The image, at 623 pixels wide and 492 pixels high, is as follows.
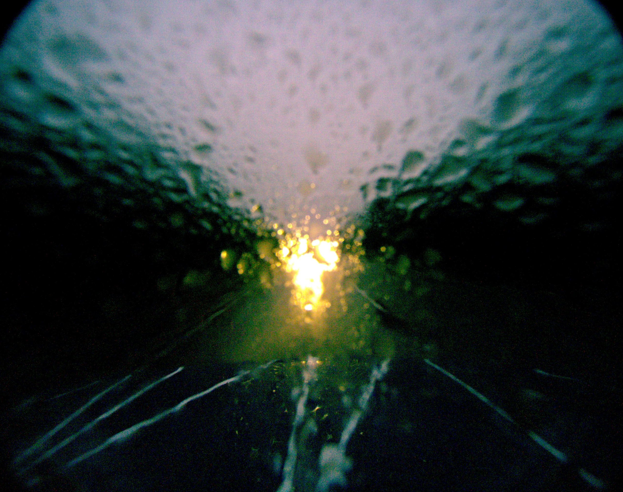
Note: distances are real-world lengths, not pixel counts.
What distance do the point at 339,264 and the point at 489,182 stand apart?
1169cm

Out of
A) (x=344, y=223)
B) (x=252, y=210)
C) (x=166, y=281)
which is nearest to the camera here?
(x=166, y=281)

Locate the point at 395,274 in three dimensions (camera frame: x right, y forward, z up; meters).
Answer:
(4.47, 11.66, -1.52)

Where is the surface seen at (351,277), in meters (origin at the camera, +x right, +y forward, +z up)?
(1.99, 11.10, -1.62)

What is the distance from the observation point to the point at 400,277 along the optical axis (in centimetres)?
1068

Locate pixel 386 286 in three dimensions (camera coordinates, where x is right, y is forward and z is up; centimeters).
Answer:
(289, 851, -158)

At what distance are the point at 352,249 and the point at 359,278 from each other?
4175 centimetres

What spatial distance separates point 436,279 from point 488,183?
361 inches

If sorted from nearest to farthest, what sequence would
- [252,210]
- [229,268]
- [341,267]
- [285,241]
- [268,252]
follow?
1. [341,267]
2. [229,268]
3. [268,252]
4. [252,210]
5. [285,241]

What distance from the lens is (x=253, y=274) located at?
539 inches

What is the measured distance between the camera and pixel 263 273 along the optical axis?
566 inches

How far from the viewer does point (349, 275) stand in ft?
39.0

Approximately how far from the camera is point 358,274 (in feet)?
40.5

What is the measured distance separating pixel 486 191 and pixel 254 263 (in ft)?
81.9

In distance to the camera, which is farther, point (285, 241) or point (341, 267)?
point (285, 241)

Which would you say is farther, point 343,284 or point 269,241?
point 269,241

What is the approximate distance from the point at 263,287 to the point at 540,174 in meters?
15.2

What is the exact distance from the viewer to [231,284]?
34.1 ft

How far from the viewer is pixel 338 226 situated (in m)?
67.2

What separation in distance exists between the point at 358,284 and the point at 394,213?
20.6 m

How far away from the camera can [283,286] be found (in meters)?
9.29

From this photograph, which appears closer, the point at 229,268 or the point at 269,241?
the point at 229,268

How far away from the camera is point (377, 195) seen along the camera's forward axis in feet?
112
